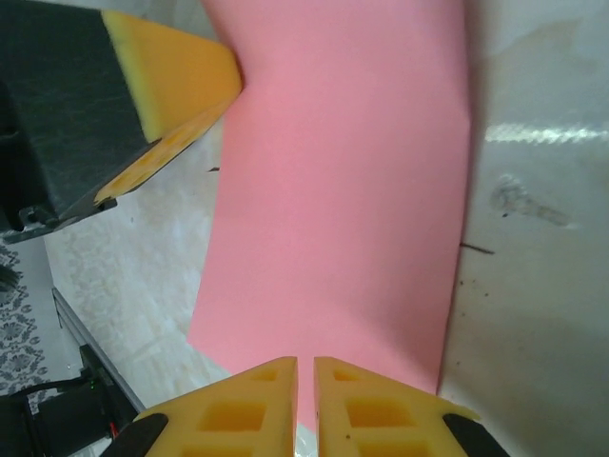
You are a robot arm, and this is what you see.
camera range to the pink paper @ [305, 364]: 0.134m
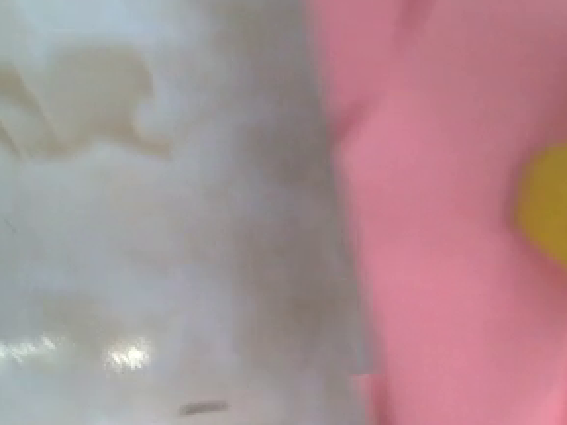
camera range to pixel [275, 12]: 0.210m
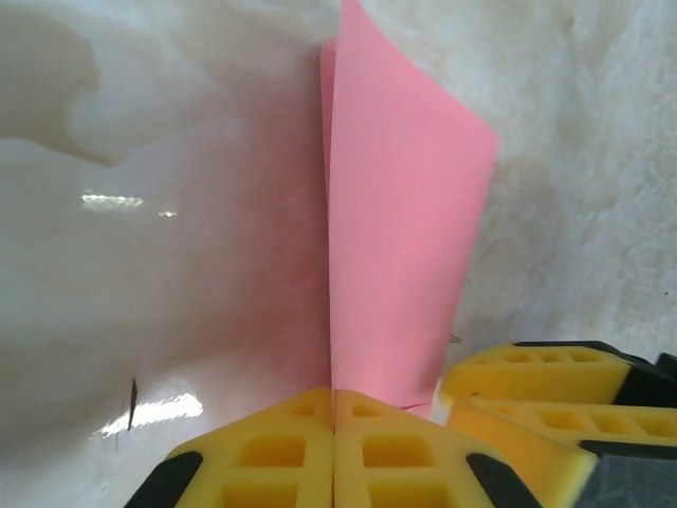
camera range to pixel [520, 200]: 0.188m
